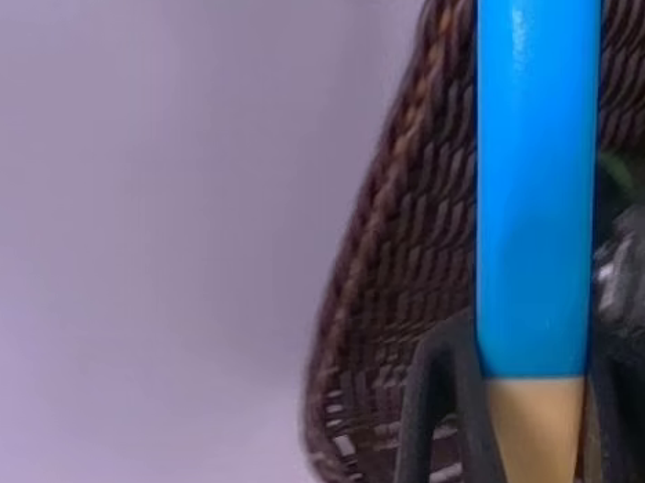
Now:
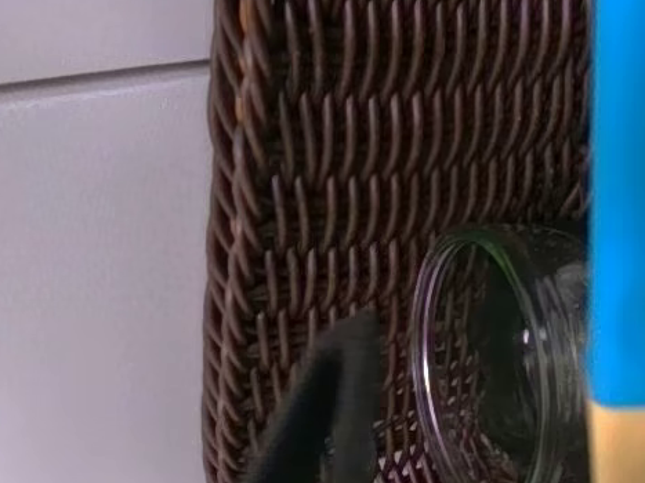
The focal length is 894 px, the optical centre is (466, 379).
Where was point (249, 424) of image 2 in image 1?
[374, 292]
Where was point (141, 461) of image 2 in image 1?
[282, 309]
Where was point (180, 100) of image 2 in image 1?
[408, 10]
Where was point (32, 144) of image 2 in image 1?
[314, 13]
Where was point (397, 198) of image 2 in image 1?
hidden
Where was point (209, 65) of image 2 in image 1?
out of view
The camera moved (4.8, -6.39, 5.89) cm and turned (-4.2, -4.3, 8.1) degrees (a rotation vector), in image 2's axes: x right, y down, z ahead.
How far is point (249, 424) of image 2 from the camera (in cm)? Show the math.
In image 1: (374, 292)
Lens distortion: small
Without the rotation = (374, 292) rotated by (4.2, 4.3, -8.1) degrees = (425, 235)
Disparity in y = 235 - 424 = -189 px
Pixels from centre = 235 - 379 = -144 px
Depth = (focal length × move down - pixels from centre × move ahead) / disparity = (894 × (-6.39) - (-144) × 5.89) / (-189) = (-5712.66 - (-848.16)) / (-189) = -4864.5 / (-189) = 25.7 cm
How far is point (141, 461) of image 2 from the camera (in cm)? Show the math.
In image 1: (282, 309)
Lens distortion: small
Without the rotation = (282, 309) rotated by (4.2, 4.3, -8.1) degrees = (337, 266)
Disparity in x = 337 - 141 = 196 px
Pixels from centre = 337 - 466 = -129 px
Depth = (focal length × move right - pixels from centre × move ahead) / disparity = (894 × 4.8 - (-129) × 5.89) / 196 = (4291.2 - (-759.81)) / 196 = 5051.01 / 196 = 25.8 cm
